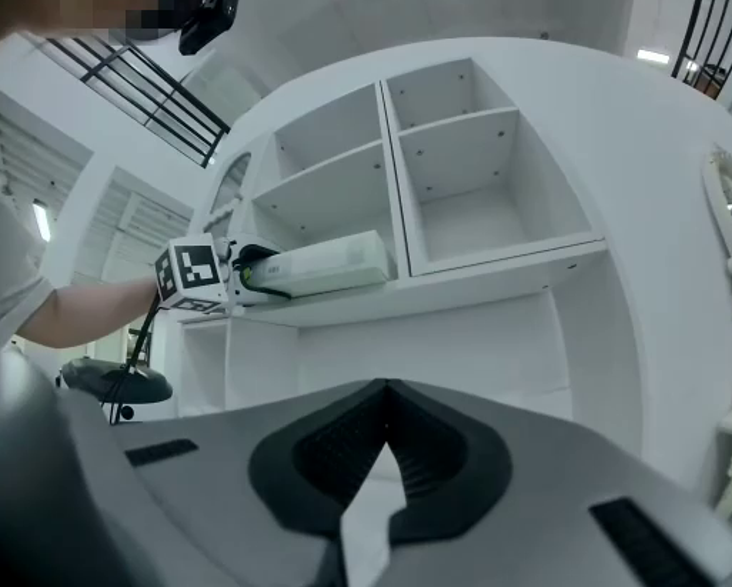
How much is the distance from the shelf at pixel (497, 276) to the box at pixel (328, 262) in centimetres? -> 23.9 centimeters
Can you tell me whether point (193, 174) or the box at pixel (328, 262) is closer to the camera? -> the box at pixel (328, 262)
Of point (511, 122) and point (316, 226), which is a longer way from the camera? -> point (316, 226)
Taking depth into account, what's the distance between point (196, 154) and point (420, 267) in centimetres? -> 266.6 centimeters
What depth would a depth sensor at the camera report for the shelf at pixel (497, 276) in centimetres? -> 26.6 centimeters
